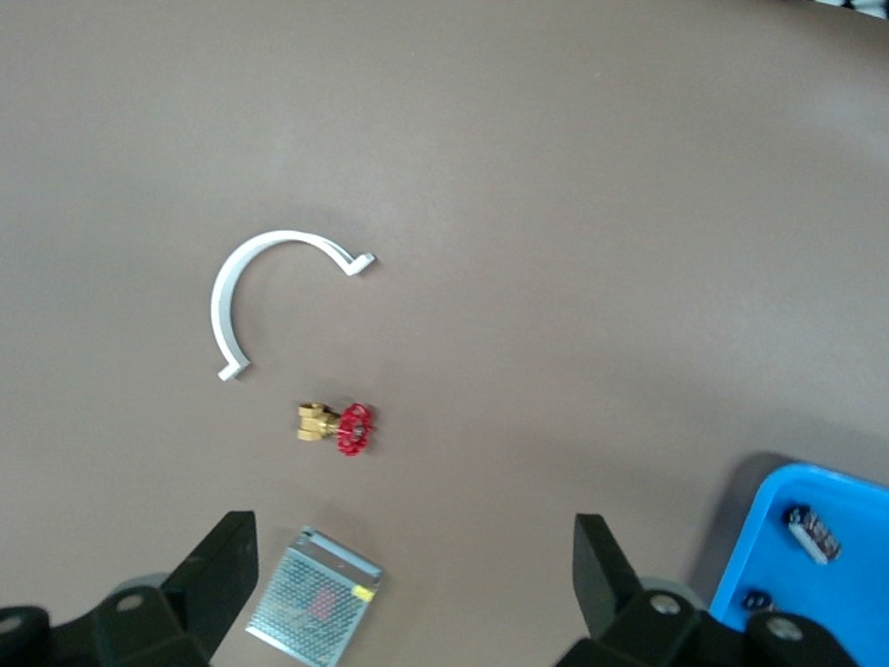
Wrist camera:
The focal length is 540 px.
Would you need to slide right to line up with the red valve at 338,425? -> No
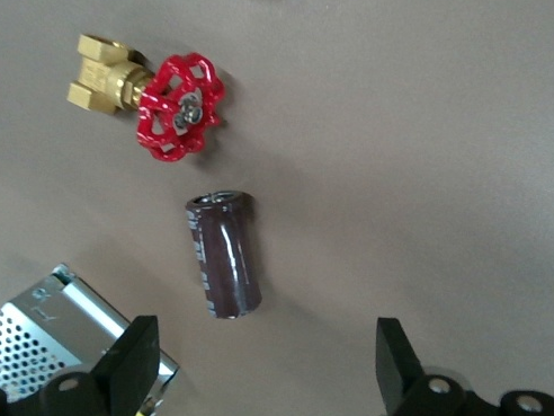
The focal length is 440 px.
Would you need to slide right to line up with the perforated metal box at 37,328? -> No
